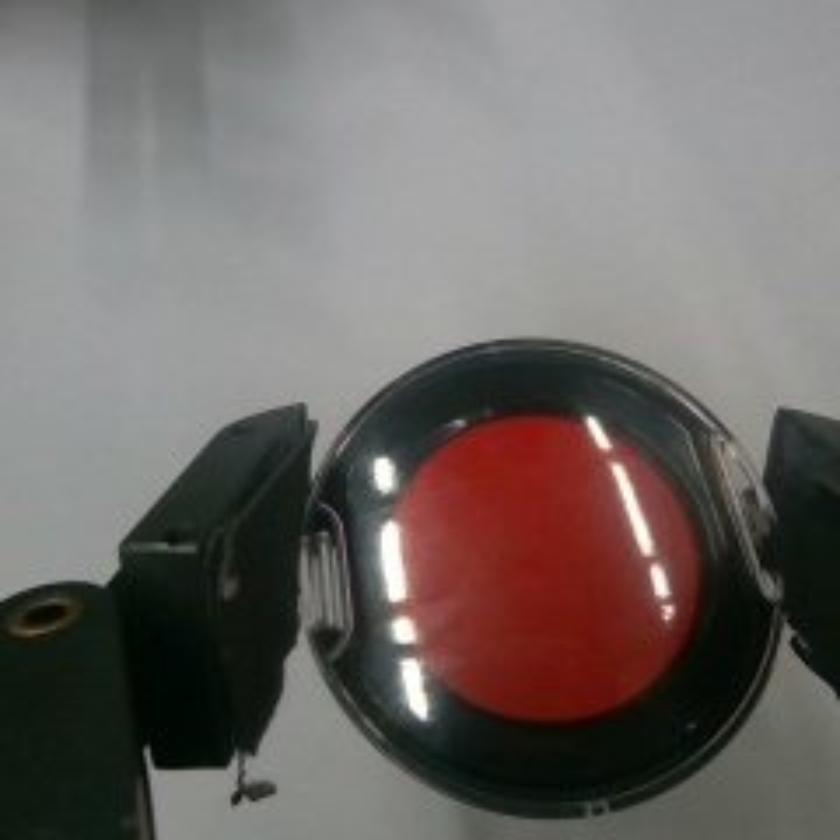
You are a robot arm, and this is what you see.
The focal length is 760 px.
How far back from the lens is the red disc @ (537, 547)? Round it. Around 3in.
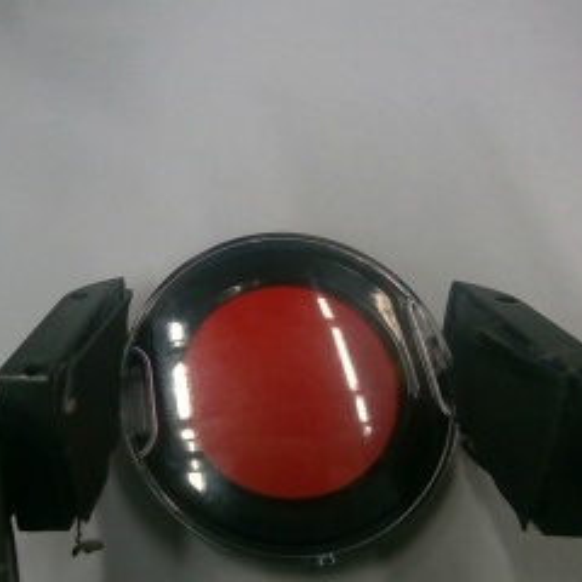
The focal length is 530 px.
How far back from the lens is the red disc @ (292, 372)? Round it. Around 4in.
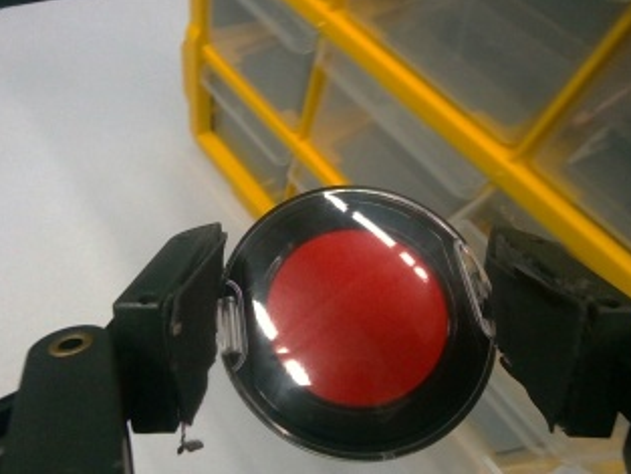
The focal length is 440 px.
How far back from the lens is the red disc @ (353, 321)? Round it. Around 3in.
